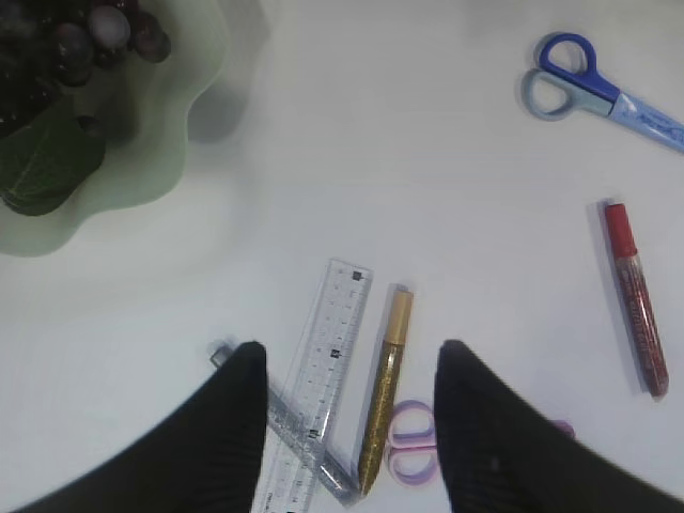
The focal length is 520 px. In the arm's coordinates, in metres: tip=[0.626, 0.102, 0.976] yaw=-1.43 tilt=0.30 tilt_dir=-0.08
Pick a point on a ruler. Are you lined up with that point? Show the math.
Ruler: pixel (327, 374)
Where the gripper would land: (325, 263)
Offset right in the picture ≈ 0.001 m
Offset up in the picture ≈ -0.070 m
Picture right, in the arm's axes = (cos(yaw), sin(yaw)) = (cos(-1.43), sin(-1.43)) = (0.140, -0.990)
Picture up, in the arm's axes = (-sin(yaw), cos(yaw)) = (0.990, 0.140)
Move = offset right · picture right + offset up · picture up = 0.001 · (0.140, -0.990) + (-0.070) · (0.990, 0.140) = (-0.069, -0.011) m
Goal = tip + move = (0.626, 0.102) + (-0.069, -0.011) = (0.557, 0.091) m
Length of the move = √((-0.069)² + (-0.011)²) = 0.070 m
Lined up (within 0.02 m)? 0.070 ≥ 0.02, so no
